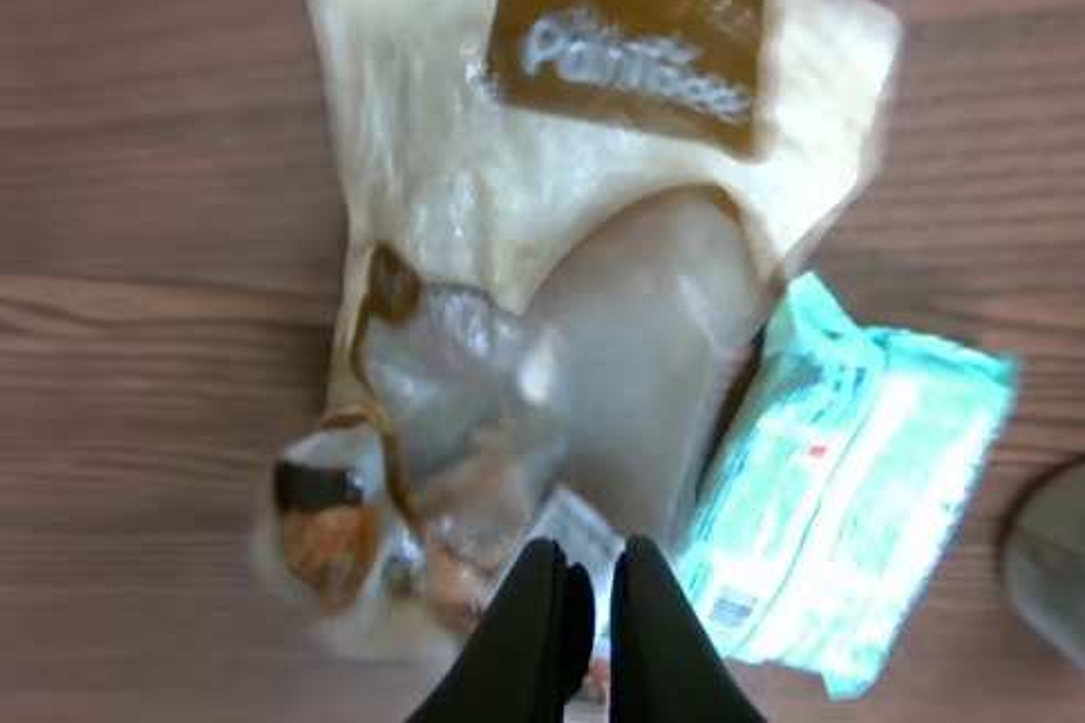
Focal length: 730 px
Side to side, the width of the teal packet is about 7.5 cm.
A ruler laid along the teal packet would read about 11.1 cm.
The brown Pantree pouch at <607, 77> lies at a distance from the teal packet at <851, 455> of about 12.7 cm.
